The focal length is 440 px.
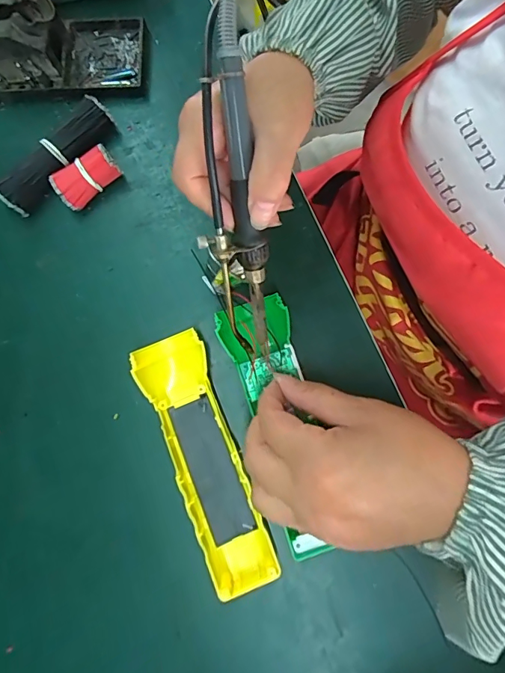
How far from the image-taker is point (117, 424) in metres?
0.342

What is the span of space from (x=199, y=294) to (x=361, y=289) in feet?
0.586

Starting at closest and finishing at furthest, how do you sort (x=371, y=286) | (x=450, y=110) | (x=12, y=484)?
(x=450, y=110)
(x=12, y=484)
(x=371, y=286)

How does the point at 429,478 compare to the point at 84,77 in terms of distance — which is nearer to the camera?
the point at 429,478

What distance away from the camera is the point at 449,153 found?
0.783 feet

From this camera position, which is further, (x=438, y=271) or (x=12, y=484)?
(x=12, y=484)

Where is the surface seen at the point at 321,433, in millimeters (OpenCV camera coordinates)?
(35, 44, 252)

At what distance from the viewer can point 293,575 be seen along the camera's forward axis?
0.342m

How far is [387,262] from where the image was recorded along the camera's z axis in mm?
402

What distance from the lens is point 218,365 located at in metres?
0.345

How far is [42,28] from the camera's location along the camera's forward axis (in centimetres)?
28.5

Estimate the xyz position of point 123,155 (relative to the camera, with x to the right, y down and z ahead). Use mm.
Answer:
(-111, -157, 344)

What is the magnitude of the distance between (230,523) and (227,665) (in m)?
0.080

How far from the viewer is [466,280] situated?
0.240 metres

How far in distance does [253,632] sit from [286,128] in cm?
31.8

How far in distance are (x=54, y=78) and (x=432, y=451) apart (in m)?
0.383

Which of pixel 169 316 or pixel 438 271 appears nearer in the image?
pixel 438 271

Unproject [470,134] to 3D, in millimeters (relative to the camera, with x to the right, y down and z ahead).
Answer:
(119, -112, 226)

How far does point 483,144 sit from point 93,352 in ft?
0.961

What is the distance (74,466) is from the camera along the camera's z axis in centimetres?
34.1

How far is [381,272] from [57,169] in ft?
0.967

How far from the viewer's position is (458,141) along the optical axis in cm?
23.2

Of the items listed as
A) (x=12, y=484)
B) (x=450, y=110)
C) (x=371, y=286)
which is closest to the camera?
(x=450, y=110)
